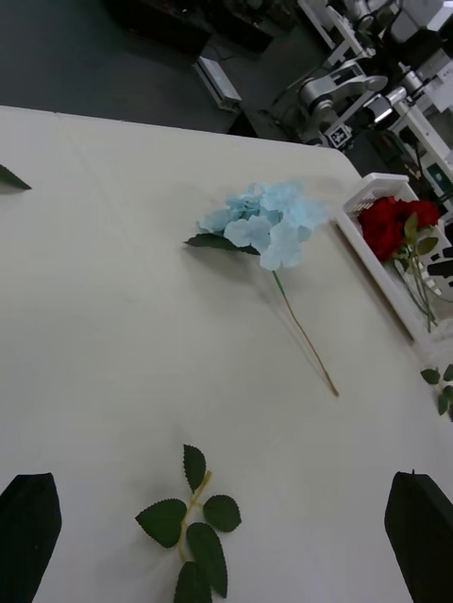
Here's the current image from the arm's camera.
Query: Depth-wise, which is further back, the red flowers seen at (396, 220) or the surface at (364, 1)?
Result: The surface at (364, 1)
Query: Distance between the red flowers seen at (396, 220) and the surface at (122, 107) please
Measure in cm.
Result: Approx. 159.4 cm
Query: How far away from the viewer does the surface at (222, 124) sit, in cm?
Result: Approx. 241.5 cm
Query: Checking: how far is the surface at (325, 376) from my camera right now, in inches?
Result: Approx. 20.3 in
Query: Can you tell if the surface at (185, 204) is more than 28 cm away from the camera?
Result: Yes
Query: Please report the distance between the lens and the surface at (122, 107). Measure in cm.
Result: Approx. 186.0 cm
